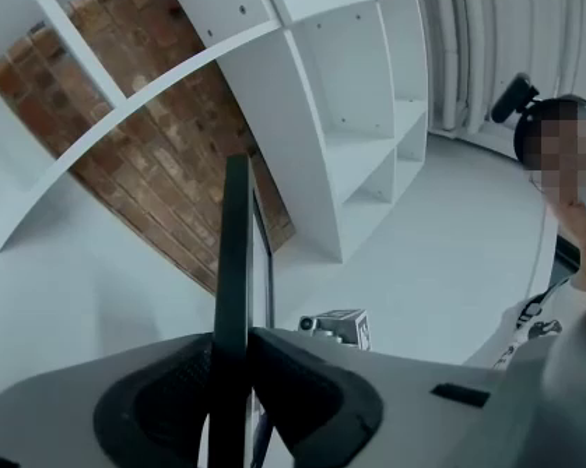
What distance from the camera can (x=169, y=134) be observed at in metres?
0.473

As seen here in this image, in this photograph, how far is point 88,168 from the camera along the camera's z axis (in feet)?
1.175

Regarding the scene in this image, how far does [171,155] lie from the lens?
504 mm

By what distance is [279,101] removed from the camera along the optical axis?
0.391 metres

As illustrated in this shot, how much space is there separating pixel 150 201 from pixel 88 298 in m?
0.363

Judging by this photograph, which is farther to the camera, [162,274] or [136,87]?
[162,274]

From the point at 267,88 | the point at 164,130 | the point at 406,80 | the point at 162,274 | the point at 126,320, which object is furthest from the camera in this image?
the point at 406,80

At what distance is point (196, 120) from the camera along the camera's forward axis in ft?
1.656

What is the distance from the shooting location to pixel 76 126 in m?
0.294

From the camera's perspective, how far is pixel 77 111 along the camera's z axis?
280 mm

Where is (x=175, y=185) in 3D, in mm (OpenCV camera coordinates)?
(-347, -149, 554)

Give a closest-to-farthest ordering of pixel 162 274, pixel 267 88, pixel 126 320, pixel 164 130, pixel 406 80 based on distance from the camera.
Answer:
pixel 126 320
pixel 267 88
pixel 164 130
pixel 162 274
pixel 406 80

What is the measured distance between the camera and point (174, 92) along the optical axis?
1.394 ft

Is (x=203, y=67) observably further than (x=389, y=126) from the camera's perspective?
No

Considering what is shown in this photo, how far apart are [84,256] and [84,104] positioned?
1.207ft

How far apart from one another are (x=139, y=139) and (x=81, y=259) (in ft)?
1.119

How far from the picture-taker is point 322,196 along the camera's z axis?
21.57 inches

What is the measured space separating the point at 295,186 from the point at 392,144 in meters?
0.324

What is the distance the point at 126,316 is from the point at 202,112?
0.555 metres

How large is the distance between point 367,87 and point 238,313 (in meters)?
0.696

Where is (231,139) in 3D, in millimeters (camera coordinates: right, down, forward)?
(-185, -304, 608)

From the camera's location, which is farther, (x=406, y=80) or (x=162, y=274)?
(x=406, y=80)

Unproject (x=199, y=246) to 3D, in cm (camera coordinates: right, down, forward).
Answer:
(-34.3, 5.0, 72.6)
